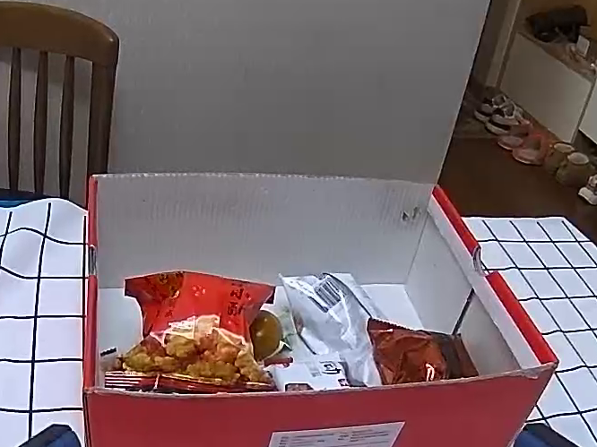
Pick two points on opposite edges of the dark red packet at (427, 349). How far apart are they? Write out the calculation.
Physical size: about 6.3 cm
Opposite edges: (373, 353), (464, 347)
Size in the image = sqrt((464 - 373)^2 + (353 - 347)^2) = 91 px
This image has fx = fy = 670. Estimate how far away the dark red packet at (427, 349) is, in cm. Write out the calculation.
Depth = focal length * physical size / size in the image = 670 * 6.3 / 91 = 46.4 cm
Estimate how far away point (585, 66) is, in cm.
258.0
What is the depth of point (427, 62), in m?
1.359
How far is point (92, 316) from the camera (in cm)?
35.8
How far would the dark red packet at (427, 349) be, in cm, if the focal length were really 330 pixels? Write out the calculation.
Depth = focal length * physical size / size in the image = 330 * 6.3 / 91 = 22.8 cm
